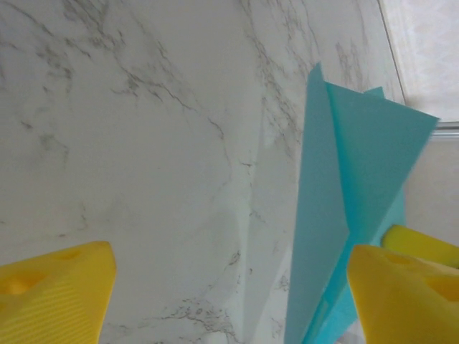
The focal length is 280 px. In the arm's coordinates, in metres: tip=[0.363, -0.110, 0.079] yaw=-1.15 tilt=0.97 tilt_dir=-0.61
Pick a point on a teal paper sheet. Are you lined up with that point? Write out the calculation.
Teal paper sheet: pixel (363, 140)
Going straight down, the gripper lands at: (123, 222)
Gap right in the image ≈ 0.078 m
Gap up in the image ≈ 0.042 m
Image right, in the arm's axes = (cos(yaw), sin(yaw)) = (cos(-1.15), sin(-1.15)) = (0.408, -0.913)
Image up, in the arm's axes = (-sin(yaw), cos(yaw)) = (0.913, 0.408)
Move = gap right * image right + gap up * image up = 0.078 * (0.408, -0.913) + 0.042 * (0.913, 0.408) = (0.070, -0.054) m
Target = tip + move = (0.363, -0.110) + (0.070, -0.054) = (0.433, -0.164) m
Length of the move = sqrt(0.070^2 + (-0.054)^2) = 0.088 m
Lined up (within 0.02 m)? 0.088 >= 0.02, so no
